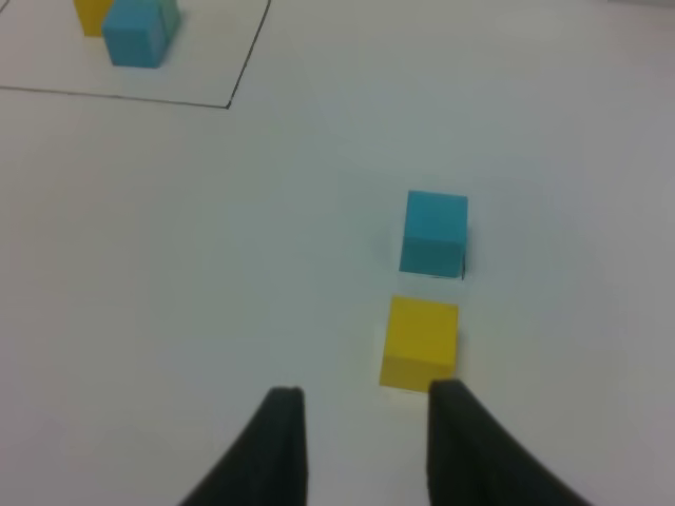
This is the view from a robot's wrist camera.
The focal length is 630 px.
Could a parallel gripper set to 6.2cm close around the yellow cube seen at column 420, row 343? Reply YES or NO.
YES
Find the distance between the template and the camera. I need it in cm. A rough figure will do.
59cm
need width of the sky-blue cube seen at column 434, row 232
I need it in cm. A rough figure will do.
4cm
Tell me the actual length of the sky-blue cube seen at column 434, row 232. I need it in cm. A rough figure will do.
6cm
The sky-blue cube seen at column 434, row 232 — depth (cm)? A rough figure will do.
41cm
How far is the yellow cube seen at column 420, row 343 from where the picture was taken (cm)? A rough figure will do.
36cm
